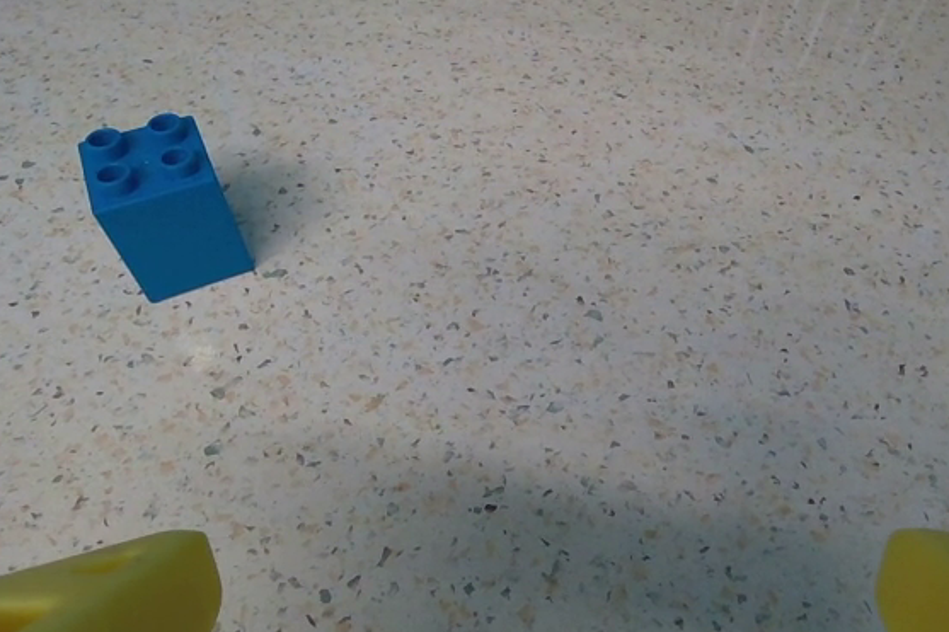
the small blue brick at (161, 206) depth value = 17.8 centimeters
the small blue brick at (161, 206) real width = 3.1 centimeters
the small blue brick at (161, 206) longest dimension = 4.8 centimeters
